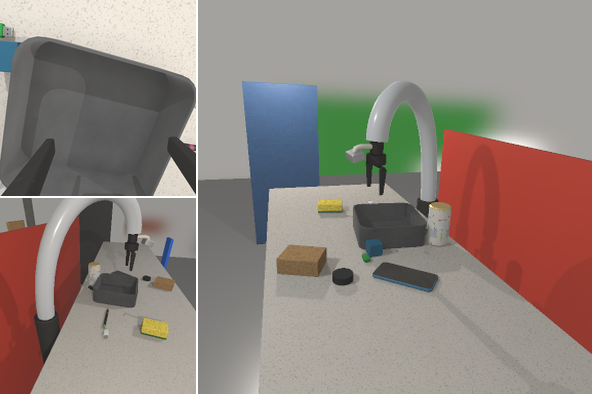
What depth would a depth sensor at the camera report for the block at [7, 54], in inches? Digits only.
7.9
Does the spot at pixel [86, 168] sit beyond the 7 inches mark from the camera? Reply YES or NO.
YES
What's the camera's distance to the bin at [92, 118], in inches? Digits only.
10.5
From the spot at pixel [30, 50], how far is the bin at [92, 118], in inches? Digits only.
5.2
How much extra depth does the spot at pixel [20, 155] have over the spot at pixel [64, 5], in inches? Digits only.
1.9
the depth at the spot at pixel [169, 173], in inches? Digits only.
12.4
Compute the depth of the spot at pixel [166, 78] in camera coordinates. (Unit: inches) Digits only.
10.0
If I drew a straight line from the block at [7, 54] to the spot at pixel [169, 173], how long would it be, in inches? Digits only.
13.1
